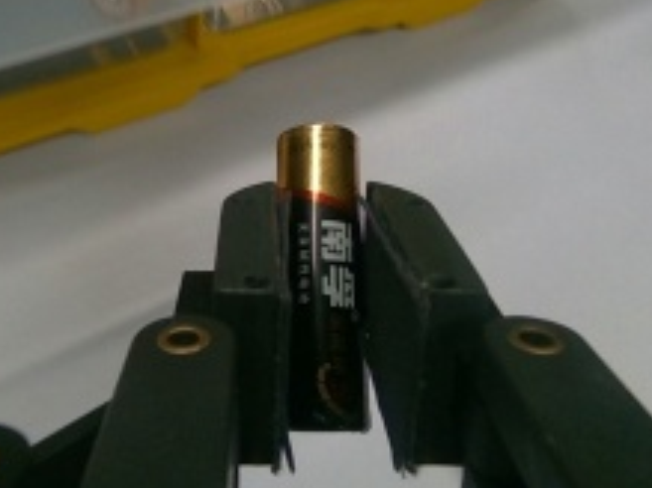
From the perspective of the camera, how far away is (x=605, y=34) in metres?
0.40

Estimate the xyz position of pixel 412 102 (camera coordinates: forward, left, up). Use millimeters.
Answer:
(337, -44, 73)

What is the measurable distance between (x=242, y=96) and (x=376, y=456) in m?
0.18

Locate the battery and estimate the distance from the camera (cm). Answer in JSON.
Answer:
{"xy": [326, 278], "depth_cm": 9.4}

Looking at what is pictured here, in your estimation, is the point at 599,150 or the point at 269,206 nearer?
the point at 269,206

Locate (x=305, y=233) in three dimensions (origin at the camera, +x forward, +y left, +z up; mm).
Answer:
(95, 3, 2)

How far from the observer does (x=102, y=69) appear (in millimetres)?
274

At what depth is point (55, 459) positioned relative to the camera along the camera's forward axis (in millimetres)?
65

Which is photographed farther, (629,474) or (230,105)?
(230,105)

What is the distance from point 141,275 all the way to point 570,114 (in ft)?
0.79

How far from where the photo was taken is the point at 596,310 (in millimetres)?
288

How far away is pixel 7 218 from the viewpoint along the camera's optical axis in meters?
0.25

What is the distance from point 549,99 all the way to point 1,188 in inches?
11.04

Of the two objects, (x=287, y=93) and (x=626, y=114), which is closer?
(x=287, y=93)

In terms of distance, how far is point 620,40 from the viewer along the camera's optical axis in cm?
40.1

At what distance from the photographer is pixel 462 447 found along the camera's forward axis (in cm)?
8.2

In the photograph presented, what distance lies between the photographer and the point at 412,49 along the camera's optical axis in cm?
36.0

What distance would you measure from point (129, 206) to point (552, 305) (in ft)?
0.60
